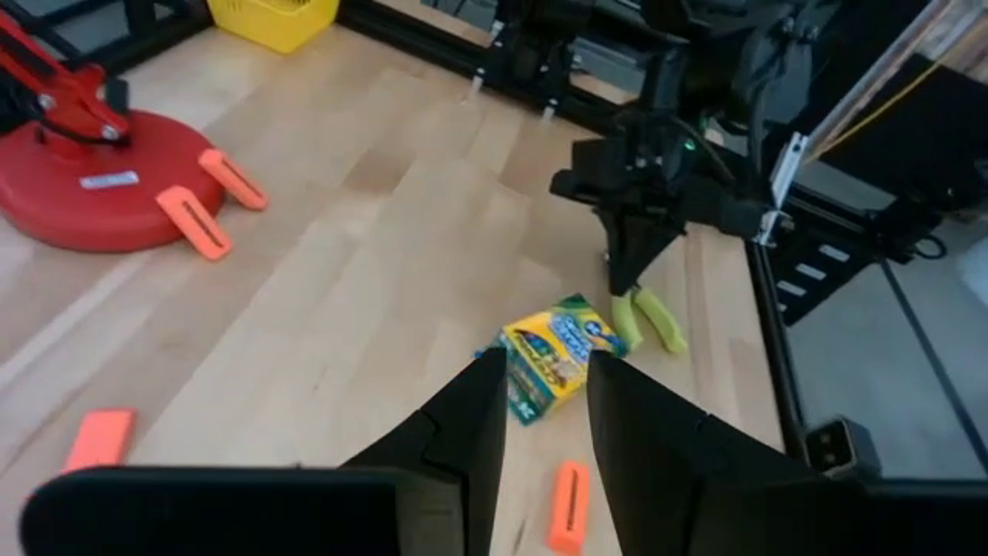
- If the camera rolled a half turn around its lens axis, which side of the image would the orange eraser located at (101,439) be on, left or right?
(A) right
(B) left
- A
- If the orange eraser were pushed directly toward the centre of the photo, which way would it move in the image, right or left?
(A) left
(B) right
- B
